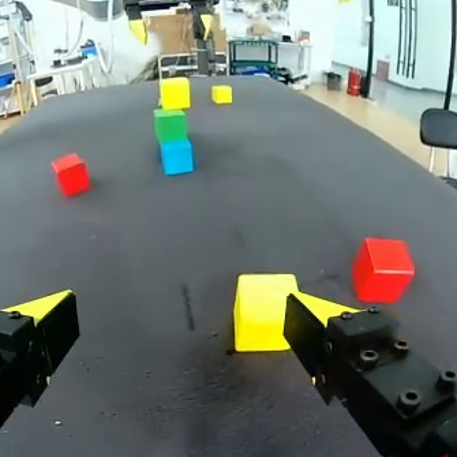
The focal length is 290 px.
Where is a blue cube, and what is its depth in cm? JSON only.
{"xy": [178, 163], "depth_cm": 29.7}
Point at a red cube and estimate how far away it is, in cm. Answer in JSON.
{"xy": [384, 272], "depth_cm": 13.5}
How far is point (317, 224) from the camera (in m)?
0.217
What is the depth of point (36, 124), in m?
0.517
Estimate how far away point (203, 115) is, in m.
0.480
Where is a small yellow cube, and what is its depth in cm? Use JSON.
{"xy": [220, 94], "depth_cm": 53.0}
